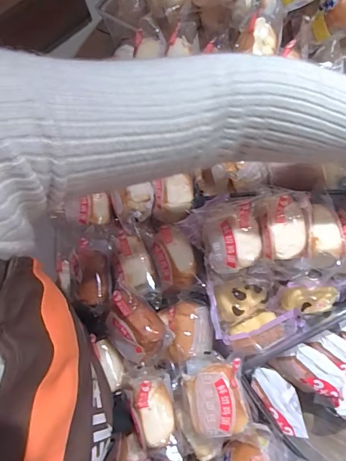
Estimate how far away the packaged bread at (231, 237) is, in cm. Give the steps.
Edge pixels: (234, 201), (234, 274)
Actual size ≈ 10.0 cm
Size in the image = 274 - 201 = 73 px
Focal length ≈ 390 px
Distance from the camera = focal length · actual size / size in the image = 390 · 10.0 / 73 = 53.4 cm
